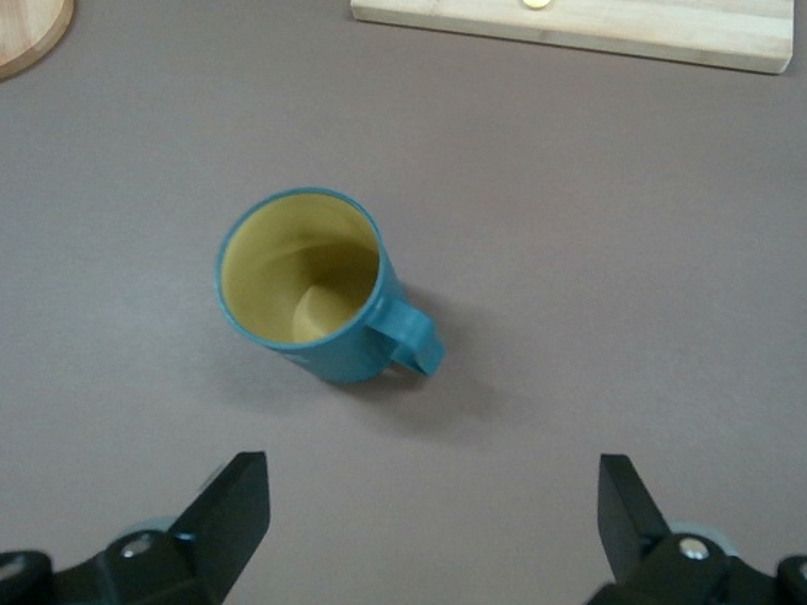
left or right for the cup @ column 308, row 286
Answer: Left, as far as I can tell.
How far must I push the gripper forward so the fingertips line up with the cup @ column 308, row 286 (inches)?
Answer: About 7.3 in.
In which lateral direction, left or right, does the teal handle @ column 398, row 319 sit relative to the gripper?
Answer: Left, that's it.
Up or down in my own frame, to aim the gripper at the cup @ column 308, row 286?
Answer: In the end effector's frame, the vertical direction toward the cup @ column 308, row 286 is up.
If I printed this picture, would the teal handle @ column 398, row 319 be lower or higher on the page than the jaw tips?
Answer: In the picture, the teal handle @ column 398, row 319 appears higher than the jaw tips.
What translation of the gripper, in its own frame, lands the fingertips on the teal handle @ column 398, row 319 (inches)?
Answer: Go 0.9 in left, 1.3 in up and 4.1 in forward.
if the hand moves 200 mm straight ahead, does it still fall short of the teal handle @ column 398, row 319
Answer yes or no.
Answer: No
